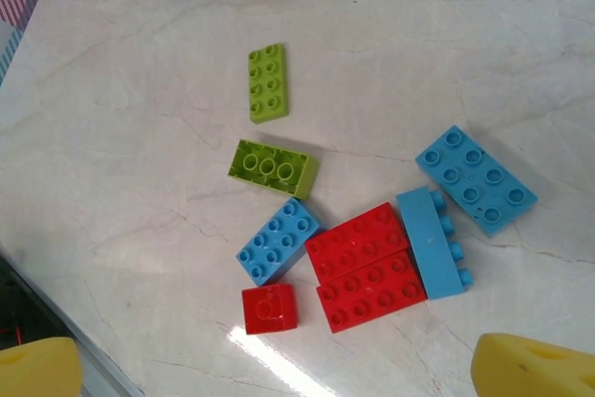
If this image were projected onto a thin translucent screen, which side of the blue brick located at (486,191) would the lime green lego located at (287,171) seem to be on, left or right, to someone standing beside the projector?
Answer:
Left
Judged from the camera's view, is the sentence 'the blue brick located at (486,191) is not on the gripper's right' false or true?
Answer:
False
